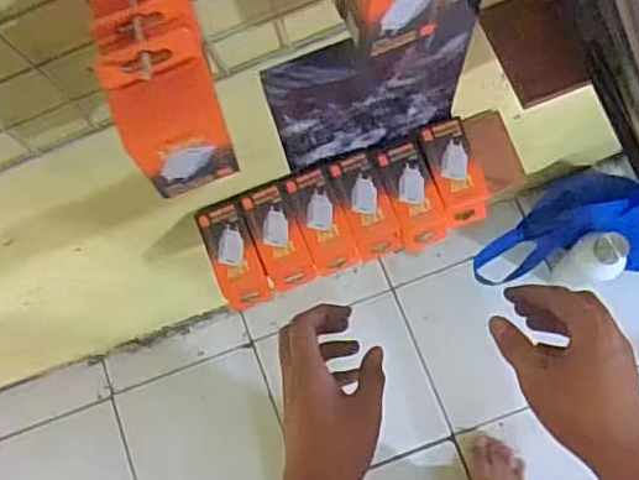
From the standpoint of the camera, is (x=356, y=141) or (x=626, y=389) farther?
(x=356, y=141)

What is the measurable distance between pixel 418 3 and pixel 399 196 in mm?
428

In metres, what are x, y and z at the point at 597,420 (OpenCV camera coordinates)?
(0.161, 0.105, 0.418)

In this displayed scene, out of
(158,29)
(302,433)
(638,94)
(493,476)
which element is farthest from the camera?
(493,476)

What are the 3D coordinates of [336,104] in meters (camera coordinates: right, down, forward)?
(0.018, -0.140, 0.727)

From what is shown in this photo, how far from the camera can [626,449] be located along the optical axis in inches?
15.84

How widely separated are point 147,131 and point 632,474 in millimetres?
328

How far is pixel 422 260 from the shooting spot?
141.9 centimetres

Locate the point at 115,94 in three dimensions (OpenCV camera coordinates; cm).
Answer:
(-10.9, -7.8, 37.0)

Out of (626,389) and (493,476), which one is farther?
(493,476)

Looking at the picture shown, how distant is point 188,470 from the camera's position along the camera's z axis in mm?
1333

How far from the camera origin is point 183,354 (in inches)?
54.11

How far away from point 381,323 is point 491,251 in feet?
0.846

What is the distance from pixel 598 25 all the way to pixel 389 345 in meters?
0.906

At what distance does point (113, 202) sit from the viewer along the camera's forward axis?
73.2 centimetres

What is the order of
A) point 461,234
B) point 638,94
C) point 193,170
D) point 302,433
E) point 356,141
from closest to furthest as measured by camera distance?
point 193,170 → point 302,433 → point 638,94 → point 356,141 → point 461,234

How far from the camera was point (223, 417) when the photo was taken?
4.466 ft

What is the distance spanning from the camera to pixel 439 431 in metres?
1.327

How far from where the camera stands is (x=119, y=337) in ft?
4.439

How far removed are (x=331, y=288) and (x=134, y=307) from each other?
0.393m

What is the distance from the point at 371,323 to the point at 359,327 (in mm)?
25

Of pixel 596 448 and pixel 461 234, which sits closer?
pixel 596 448

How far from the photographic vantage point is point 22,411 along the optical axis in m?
1.330
